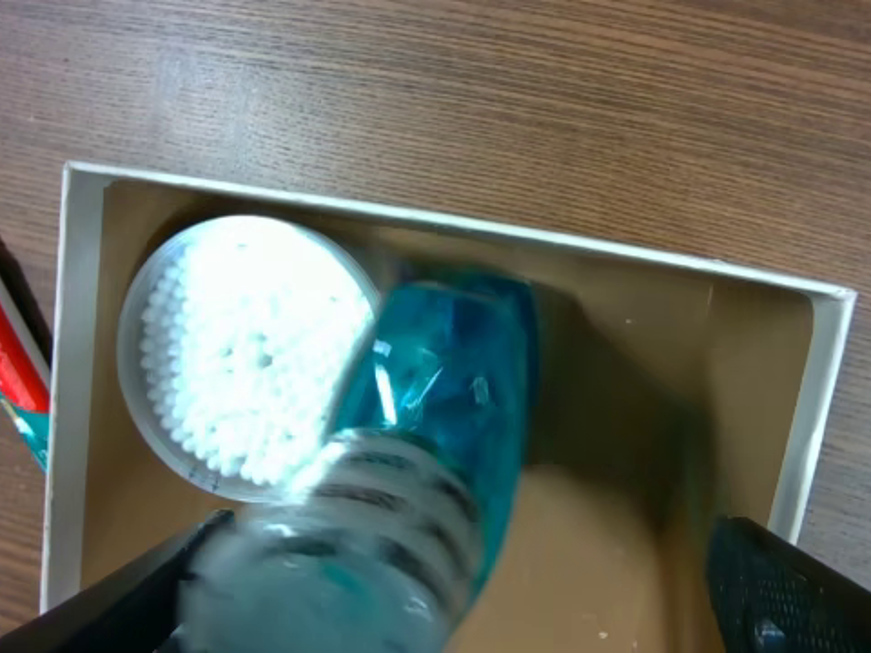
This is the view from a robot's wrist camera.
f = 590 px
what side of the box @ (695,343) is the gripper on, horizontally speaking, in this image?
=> Left
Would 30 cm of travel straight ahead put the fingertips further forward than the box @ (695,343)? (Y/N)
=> Y
